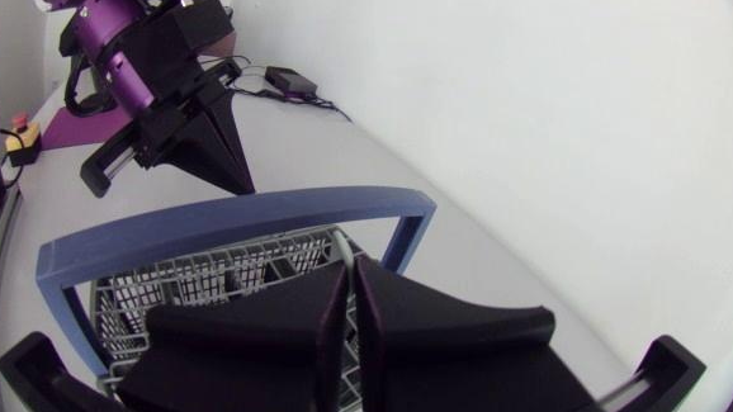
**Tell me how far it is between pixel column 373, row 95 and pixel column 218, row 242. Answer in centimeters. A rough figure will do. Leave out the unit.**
85

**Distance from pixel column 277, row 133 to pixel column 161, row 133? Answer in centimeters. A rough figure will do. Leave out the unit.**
56

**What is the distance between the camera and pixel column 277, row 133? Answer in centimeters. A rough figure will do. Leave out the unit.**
67

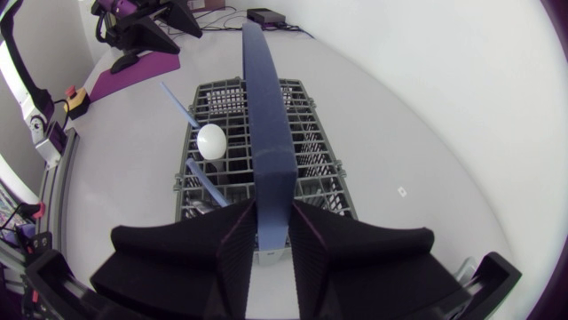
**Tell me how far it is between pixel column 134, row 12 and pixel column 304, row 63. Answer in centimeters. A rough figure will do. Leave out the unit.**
51

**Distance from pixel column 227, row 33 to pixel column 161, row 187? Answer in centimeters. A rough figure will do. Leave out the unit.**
74

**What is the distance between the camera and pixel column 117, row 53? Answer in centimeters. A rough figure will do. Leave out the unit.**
66

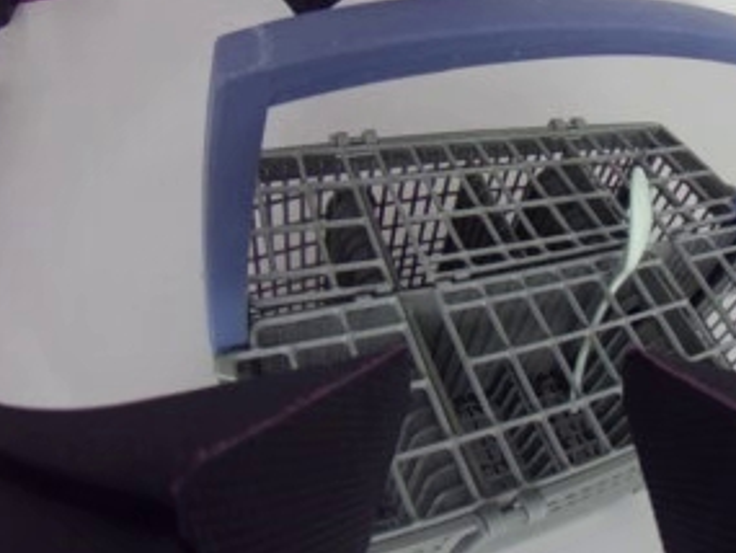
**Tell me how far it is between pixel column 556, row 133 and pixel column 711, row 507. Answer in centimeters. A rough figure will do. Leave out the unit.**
20

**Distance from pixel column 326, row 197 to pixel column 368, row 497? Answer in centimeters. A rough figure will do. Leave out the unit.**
13

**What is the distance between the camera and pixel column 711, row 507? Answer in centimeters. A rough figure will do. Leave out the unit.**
7

